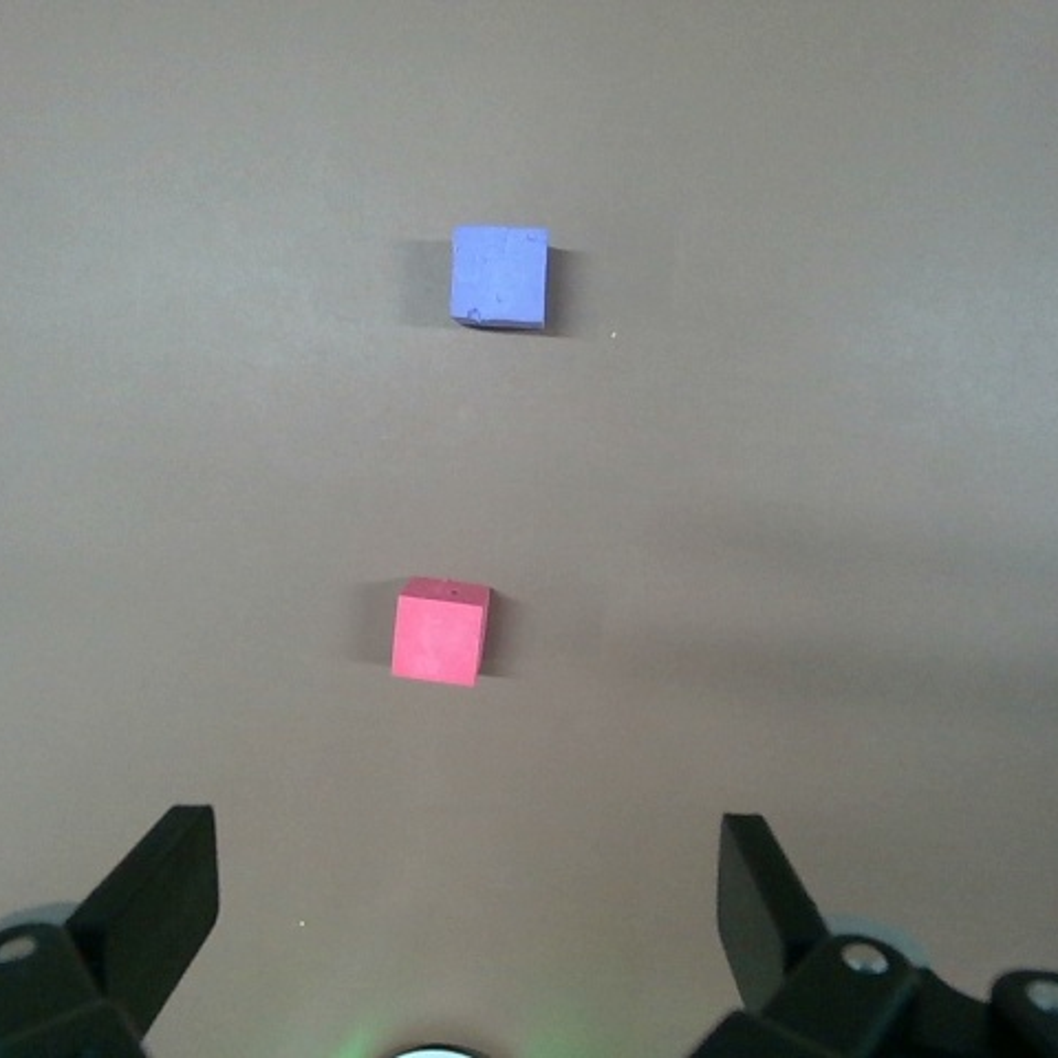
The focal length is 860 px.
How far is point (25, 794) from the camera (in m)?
0.688
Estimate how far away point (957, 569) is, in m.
0.634
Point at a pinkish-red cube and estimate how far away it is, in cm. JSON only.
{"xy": [439, 633], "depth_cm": 59.7}
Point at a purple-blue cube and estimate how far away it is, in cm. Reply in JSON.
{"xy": [501, 276], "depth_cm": 55.4}
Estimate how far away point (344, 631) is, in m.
0.656
